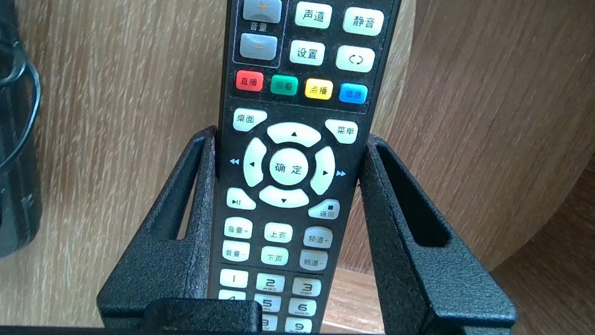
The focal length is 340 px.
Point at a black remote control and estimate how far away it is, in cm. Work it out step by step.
Position in the image: (309, 54)
Opposite edges: (217, 135), (365, 146)
Size in the image = √((365 − 217)² + (146 − 135)²) = 148 px
Physical size ≈ 4.6 cm
Depth = focal length × physical size / size in the image = 340 × 4.6 / 148 = 10.6 cm
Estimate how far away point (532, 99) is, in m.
0.232
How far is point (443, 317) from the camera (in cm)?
6.1
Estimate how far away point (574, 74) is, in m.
0.226
